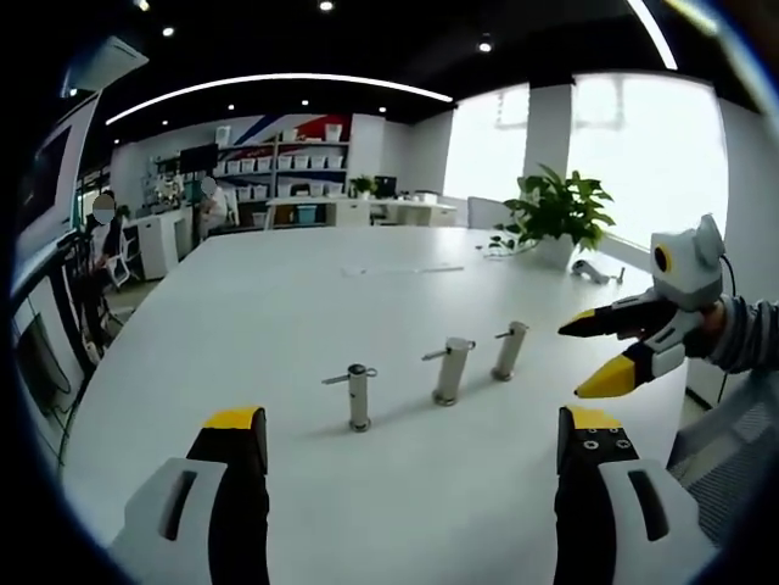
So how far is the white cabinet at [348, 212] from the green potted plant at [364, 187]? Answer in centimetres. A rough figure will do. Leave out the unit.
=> 63
